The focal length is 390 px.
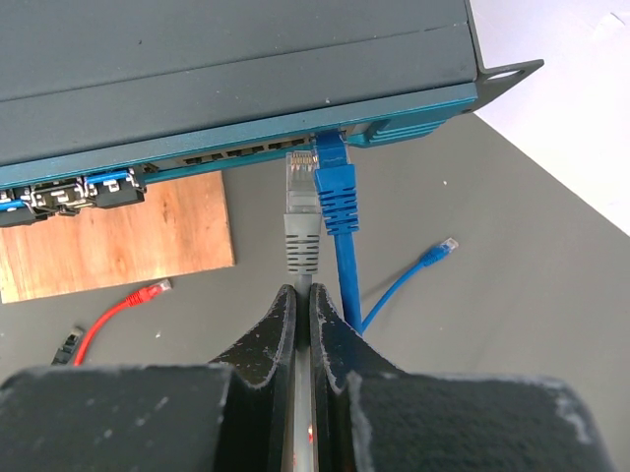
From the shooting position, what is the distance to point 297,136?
11.6cm

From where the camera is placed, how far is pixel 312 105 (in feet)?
0.336

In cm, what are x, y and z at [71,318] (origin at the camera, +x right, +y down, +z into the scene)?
(-24.2, 7.9, 38.0)

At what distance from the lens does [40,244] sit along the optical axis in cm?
37.3

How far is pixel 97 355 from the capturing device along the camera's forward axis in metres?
0.380

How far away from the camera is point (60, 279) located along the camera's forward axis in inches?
14.70

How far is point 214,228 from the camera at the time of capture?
390 mm

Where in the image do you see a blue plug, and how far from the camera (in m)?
(335,182), 0.125 m

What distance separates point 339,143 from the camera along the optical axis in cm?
12.6

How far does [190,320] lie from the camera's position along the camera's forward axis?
0.391 metres

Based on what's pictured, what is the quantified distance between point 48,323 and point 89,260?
0.075 metres

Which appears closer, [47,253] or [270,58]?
[270,58]

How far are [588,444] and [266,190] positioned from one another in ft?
1.266

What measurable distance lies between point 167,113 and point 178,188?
306 mm

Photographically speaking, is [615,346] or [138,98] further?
[615,346]

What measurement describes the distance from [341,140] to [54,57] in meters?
0.081

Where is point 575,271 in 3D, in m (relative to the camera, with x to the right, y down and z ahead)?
(0.296, 0.037, 0.434)

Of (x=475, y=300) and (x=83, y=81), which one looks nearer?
(x=83, y=81)
